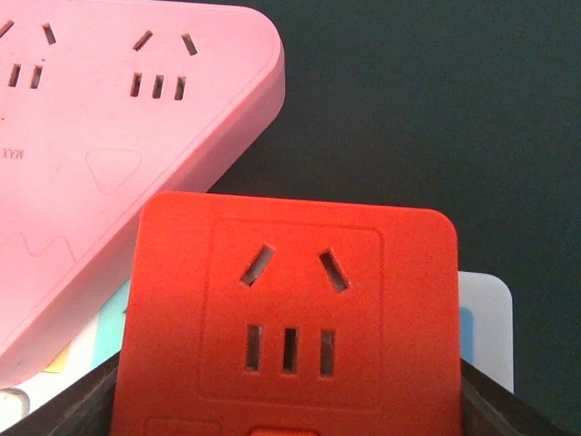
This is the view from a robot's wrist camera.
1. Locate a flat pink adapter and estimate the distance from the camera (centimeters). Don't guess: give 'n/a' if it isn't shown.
[75, 160], 10.5 cm
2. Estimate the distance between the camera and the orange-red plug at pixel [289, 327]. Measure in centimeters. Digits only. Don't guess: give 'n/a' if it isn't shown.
7.6
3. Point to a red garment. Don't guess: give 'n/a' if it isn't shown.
n/a
